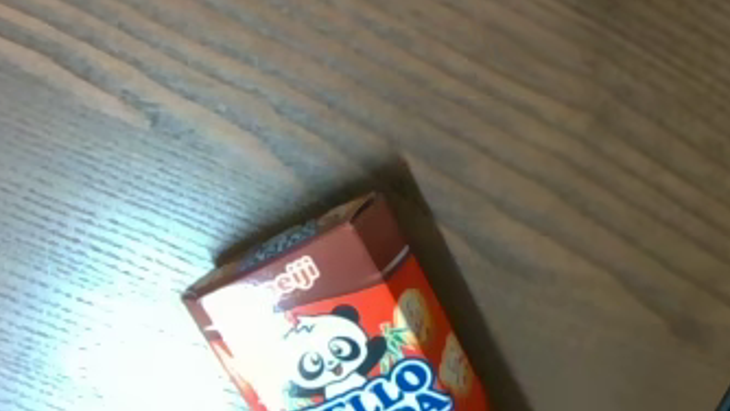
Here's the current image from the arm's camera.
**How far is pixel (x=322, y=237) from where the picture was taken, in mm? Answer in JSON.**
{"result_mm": 238}

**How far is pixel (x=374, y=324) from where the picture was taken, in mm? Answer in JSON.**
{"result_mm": 243}

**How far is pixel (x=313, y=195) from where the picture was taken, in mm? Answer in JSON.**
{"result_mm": 276}

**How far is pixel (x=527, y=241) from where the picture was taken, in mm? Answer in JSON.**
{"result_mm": 278}

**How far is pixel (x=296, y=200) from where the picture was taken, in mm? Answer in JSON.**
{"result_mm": 277}

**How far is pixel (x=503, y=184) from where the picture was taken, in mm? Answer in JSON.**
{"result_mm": 274}

